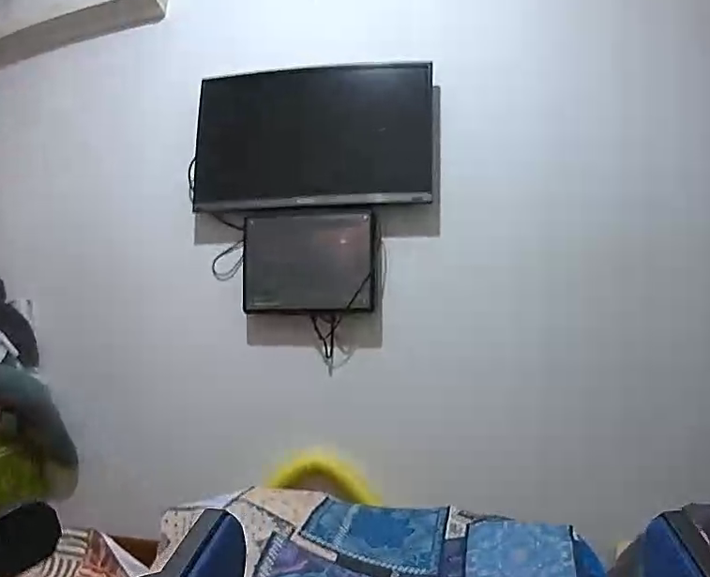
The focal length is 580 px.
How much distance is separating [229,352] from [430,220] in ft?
2.40

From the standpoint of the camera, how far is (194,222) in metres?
1.81

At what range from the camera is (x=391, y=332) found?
1.71 meters

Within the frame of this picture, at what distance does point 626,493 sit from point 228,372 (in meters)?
1.31

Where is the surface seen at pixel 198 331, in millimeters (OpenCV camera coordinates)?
(-499, 126, 1797)

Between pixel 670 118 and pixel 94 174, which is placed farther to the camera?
pixel 94 174

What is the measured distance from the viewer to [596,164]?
163.9 cm

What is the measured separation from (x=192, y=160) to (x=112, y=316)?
0.57 metres

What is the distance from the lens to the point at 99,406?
1.84 metres

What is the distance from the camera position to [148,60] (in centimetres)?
187.3

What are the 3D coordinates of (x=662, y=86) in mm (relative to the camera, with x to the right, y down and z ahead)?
(962, -692, 1617)

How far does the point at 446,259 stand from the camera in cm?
169.2

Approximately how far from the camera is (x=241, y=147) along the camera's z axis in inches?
67.84

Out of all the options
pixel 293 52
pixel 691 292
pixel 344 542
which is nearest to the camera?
pixel 344 542

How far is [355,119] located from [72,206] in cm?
103.9

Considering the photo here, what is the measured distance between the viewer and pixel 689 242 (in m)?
1.59

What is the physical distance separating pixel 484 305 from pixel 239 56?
3.756 feet

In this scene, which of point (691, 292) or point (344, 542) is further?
point (691, 292)

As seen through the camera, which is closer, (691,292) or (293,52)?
(691,292)

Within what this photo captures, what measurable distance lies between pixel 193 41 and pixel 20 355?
1.21 metres

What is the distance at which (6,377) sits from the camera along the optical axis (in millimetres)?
1641

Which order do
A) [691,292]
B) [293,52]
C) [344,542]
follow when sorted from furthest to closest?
[293,52], [691,292], [344,542]

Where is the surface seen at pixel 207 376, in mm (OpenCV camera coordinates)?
(-470, 267, 1786)
